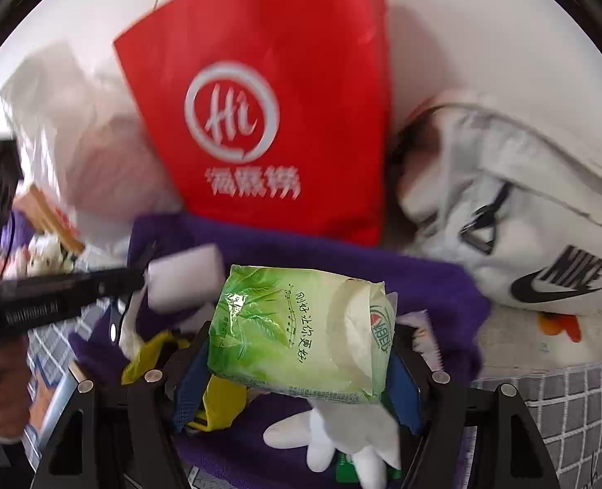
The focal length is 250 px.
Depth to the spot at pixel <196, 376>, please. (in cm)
Around 7.8 cm.
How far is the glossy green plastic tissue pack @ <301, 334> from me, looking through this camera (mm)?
Around 93 mm.
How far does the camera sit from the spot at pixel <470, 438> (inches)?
Around 4.6 in.
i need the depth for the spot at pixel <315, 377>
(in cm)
Around 8.5 cm.
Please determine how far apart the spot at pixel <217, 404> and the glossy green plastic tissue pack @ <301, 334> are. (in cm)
Around 10.7 cm.
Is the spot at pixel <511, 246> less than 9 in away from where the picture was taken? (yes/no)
Yes.
